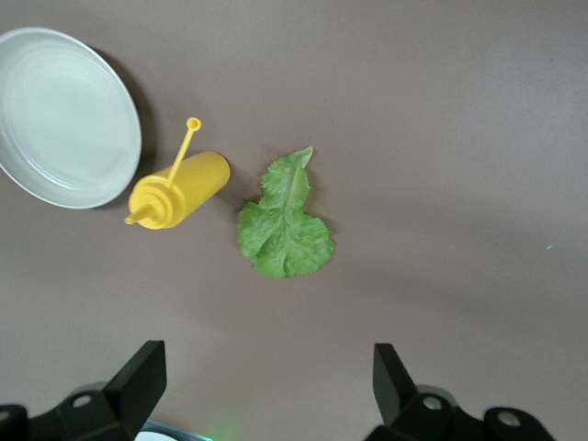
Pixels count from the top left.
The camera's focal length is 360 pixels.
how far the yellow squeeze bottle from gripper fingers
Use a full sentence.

The gap from the gripper tips to the yellow squeeze bottle is around 6.9 inches.

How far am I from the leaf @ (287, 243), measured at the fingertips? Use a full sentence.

The leaf sits 11.0 inches from the gripper's fingertips.

